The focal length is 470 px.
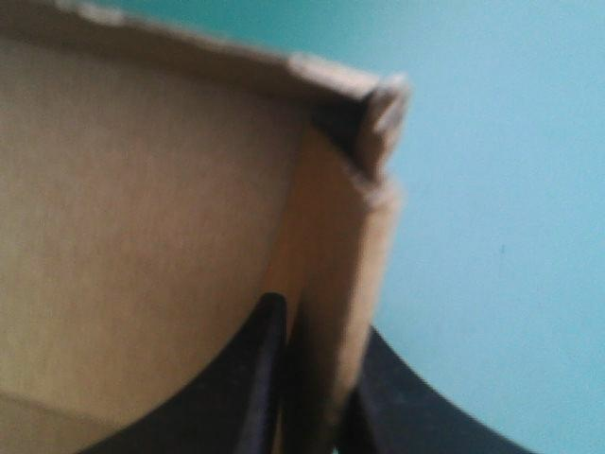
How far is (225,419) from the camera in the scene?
0.067 metres

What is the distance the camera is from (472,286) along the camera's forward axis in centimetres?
23.4

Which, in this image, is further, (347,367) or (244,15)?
(244,15)

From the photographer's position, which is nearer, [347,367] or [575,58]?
[347,367]

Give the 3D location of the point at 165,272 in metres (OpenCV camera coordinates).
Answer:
(-0.059, 0.029, 0.203)

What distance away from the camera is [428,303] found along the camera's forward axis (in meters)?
0.232

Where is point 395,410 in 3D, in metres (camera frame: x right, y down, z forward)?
(0.014, 0.031, 0.071)

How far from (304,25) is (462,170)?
0.378ft

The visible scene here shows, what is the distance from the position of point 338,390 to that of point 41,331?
174mm

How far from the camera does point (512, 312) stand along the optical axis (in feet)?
0.760

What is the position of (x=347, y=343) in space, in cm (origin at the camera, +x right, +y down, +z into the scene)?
(0.8, 2.4, 8.0)

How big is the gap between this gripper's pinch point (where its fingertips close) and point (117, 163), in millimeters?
120

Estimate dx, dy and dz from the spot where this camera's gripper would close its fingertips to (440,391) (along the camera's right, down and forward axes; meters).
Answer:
(0.065, 0.056, 0.102)

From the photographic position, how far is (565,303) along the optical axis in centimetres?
23.3

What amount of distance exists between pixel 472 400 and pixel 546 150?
134mm

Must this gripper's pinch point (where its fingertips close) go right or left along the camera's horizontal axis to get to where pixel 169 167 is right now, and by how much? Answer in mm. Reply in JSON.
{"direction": "left", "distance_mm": 57}

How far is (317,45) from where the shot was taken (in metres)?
0.254

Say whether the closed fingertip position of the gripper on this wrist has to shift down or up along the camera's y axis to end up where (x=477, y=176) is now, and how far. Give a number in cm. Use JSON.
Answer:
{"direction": "up", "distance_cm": 4.7}

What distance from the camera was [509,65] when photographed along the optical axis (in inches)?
10.16

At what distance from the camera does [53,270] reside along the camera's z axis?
202mm

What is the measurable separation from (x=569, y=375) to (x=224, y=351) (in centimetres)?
20.5

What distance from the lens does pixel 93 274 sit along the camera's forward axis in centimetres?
20.3

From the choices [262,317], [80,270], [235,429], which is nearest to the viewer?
[235,429]

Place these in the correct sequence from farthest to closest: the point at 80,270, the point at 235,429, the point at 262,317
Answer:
the point at 80,270, the point at 262,317, the point at 235,429

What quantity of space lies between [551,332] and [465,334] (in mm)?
42

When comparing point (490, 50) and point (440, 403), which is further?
point (490, 50)

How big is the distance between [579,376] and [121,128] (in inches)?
9.42
